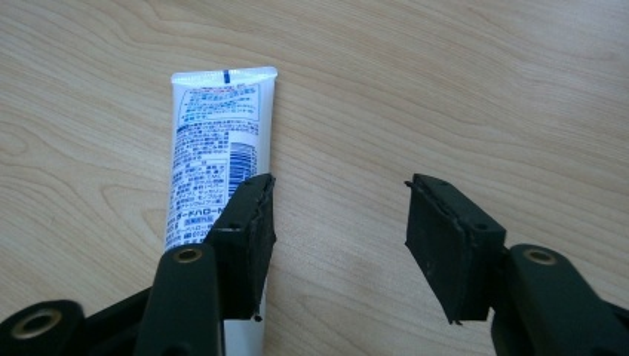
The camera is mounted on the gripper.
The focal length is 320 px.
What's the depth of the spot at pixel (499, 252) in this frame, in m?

0.070 metres.

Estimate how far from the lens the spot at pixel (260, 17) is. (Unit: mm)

222 millimetres.

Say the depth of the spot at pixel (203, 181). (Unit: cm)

13.4 centimetres.

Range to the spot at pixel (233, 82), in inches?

7.3 inches.

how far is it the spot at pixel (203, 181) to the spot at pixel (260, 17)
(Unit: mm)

144 millimetres.

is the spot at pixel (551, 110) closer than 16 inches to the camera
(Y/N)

Y.

